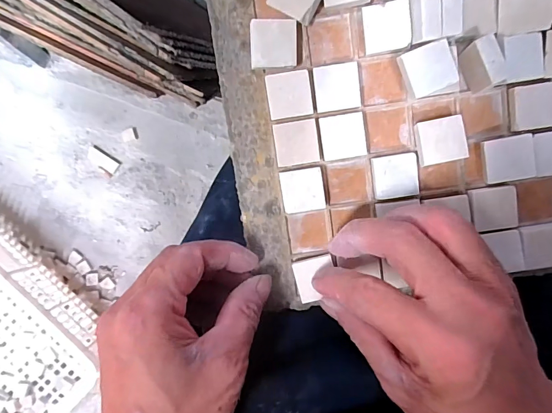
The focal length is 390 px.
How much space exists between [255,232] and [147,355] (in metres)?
0.10

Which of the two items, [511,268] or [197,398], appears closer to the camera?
[197,398]

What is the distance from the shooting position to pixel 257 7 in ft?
0.75

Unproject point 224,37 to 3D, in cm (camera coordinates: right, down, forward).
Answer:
(-3.0, -9.9, 22.8)

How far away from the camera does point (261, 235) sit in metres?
0.24

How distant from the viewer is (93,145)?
86.7 cm

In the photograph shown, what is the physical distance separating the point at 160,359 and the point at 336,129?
154 mm

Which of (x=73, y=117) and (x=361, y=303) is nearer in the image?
(x=361, y=303)

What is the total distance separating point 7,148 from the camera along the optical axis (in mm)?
851

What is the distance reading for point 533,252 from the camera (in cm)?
23.4

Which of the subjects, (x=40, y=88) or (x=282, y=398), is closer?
(x=282, y=398)

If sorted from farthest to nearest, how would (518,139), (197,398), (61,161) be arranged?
1. (61,161)
2. (518,139)
3. (197,398)

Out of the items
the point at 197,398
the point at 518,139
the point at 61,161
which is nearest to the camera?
the point at 197,398

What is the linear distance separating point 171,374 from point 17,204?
0.85 m

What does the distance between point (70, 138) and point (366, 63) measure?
813mm

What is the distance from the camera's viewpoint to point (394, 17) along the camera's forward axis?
0.22 metres

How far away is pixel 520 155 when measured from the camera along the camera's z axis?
0.23 m

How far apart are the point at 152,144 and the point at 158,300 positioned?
73.3cm

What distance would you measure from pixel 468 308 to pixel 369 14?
0.16 metres

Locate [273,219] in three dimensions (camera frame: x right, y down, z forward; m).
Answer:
(-0.002, 0.008, 0.243)

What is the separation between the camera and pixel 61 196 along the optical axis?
85.2 centimetres

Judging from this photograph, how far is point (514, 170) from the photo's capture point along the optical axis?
22.7 centimetres

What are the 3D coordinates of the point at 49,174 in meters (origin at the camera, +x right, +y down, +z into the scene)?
(-0.497, -0.069, 0.854)
